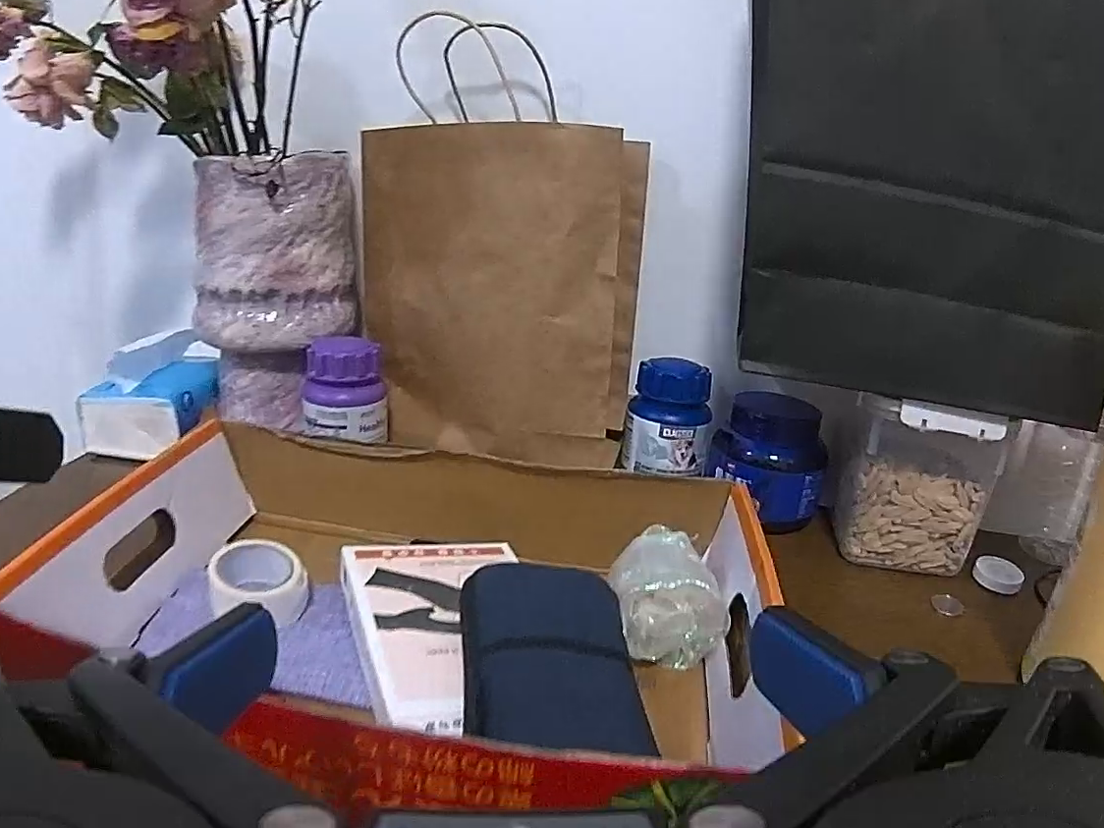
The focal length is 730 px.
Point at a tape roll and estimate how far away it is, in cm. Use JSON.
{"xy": [259, 580], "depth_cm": 36.6}
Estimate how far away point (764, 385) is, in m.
0.543
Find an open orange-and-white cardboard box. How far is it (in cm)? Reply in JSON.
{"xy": [122, 556], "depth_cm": 35.3}
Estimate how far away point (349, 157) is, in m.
0.526
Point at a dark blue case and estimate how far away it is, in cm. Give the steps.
Position in the image: (549, 654)
Edges: (464, 663), (630, 659)
Size in pixels = sqrt((630 - 464)^2 + (663 - 659)^2) = 166 px
Physical size: about 6.8 cm
Distance = focal length * physical size / size in pixels = 730 * 6.8 / 166 = 29.9 cm
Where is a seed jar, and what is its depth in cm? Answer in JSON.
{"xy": [922, 487], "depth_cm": 42.7}
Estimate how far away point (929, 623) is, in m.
0.392
